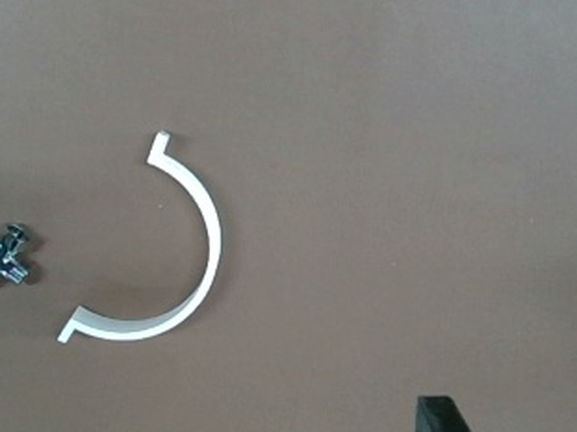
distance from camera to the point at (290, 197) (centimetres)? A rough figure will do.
60 centimeters

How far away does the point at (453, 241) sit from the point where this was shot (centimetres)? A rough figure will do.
61 centimeters

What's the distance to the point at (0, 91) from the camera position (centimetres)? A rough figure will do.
57 centimeters

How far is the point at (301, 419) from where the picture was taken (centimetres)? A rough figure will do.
64 centimeters

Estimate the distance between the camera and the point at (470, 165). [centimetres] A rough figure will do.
59 centimeters

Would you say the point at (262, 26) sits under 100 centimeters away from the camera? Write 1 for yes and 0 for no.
1

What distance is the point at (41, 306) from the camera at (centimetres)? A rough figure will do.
61 centimeters

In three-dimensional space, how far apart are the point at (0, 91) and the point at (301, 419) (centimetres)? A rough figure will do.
37 centimeters

